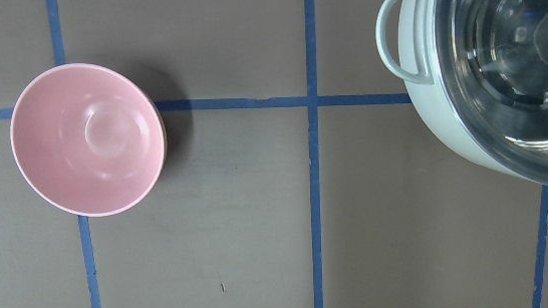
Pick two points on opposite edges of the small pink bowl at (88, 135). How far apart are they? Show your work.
Actual size: about 13.3 cm
Opposite edges: (31, 83), (143, 196)
Size in pixels = sqrt((143 - 31)^2 + (196 - 83)^2) = 159 px
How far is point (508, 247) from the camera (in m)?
0.49
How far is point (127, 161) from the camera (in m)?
0.46
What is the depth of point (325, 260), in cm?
49.4
